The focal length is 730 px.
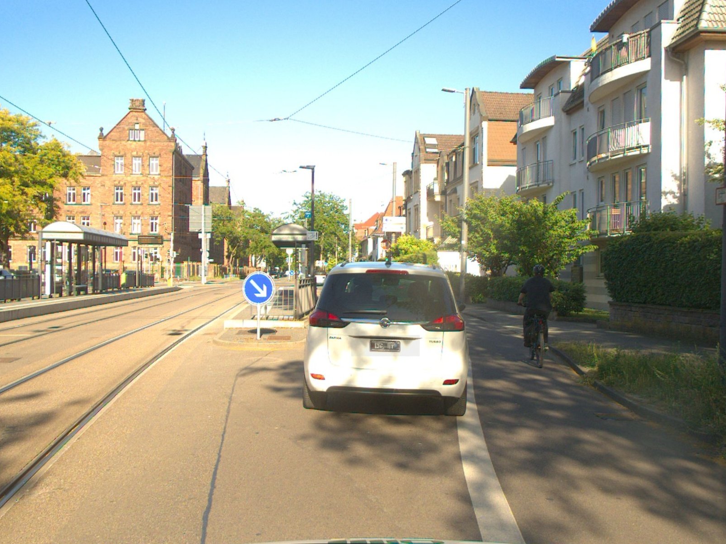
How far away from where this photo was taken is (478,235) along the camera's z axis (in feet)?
114

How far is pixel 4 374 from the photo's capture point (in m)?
10.7

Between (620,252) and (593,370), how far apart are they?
7762mm

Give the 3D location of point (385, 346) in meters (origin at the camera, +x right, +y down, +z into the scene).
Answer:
(0.24, 0.74, 7.60)

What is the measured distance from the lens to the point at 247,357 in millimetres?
12693

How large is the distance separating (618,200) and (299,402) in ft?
75.0

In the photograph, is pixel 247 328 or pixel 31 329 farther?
pixel 31 329

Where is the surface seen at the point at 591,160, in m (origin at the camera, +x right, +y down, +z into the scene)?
(9.60, -4.47, 30.92)

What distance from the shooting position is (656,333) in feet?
55.4

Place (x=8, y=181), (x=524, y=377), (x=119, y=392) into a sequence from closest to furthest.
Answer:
(x=119, y=392) → (x=524, y=377) → (x=8, y=181)

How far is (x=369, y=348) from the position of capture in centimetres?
765

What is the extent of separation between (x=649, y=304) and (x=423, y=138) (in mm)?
53318

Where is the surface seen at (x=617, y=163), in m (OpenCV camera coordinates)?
(9.85, -4.00, 28.56)

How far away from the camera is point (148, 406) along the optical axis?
27.2 feet

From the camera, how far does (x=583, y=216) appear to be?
33.6 metres

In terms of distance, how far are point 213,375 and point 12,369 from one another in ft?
10.7

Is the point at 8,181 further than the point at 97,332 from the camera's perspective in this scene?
Yes

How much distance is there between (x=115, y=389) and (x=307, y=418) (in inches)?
122

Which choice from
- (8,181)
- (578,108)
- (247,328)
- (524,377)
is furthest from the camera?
(8,181)

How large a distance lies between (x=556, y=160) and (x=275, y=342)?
24.2m

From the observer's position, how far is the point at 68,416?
7709mm

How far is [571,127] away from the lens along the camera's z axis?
3454 cm

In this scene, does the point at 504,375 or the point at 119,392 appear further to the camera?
the point at 504,375
